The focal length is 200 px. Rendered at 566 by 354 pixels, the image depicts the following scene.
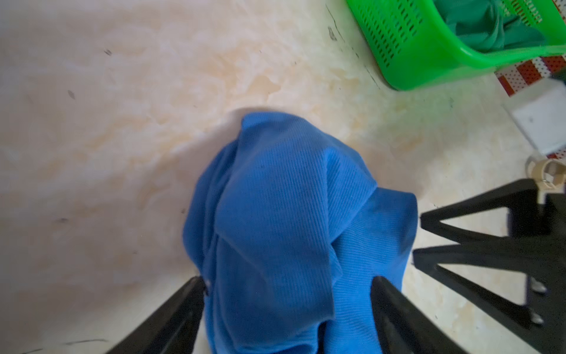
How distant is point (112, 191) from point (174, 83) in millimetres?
105

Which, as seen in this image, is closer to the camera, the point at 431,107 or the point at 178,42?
the point at 178,42

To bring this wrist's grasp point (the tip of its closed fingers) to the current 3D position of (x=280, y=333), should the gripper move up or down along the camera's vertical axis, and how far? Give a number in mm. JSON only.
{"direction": "down", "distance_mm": 25}

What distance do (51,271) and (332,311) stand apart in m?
0.18

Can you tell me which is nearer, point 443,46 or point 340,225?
point 340,225

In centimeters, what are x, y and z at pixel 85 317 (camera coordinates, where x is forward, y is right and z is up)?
(13.2, -13.3, -8.8)

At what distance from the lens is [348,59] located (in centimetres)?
28.1

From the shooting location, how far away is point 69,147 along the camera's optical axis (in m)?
0.15

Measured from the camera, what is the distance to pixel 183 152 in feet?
0.58

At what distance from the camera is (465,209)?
0.17 meters

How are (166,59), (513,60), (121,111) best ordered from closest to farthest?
(121,111) → (166,59) → (513,60)

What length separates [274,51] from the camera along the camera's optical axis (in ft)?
0.80

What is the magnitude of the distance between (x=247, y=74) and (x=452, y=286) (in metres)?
0.26

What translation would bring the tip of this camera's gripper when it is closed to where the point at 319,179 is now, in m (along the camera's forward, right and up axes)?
(0.025, 0.021, 0.048)

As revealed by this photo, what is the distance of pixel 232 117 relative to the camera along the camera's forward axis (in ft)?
0.66

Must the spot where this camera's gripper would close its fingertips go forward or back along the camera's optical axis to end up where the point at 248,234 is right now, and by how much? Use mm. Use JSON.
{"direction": "forward", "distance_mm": 21}

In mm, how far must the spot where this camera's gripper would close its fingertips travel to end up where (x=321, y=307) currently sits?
22

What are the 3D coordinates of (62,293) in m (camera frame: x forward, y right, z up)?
(0.131, -0.148, -0.073)

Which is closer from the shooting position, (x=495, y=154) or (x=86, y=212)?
(x=86, y=212)

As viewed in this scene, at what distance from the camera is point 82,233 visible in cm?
14.2

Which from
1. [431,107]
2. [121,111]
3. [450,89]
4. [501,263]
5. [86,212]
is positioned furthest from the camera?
[450,89]

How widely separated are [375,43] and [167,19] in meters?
0.26

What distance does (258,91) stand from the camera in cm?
22.0

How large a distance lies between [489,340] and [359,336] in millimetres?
216

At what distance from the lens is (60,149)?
15.0 centimetres

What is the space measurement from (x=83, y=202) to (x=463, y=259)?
27.7 centimetres

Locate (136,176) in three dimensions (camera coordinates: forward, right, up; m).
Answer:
(0.162, -0.122, -0.001)
